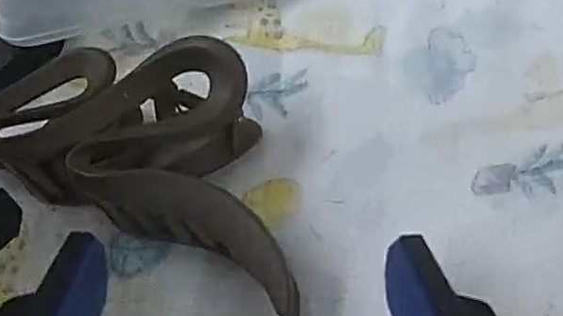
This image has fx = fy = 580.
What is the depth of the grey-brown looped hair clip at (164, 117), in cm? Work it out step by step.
True span: about 5.6 cm
Endpoints: (112, 220), (206, 36)
Apparent span = sqrt((206 - 112)^2 + (220 - 36)^2) = 207 px
Distance from the camera = focal length * true span / apparent span = 580 * 5.6 / 207 = 15.7 cm
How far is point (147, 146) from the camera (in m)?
0.15
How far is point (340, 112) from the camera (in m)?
0.18
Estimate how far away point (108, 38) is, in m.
0.21
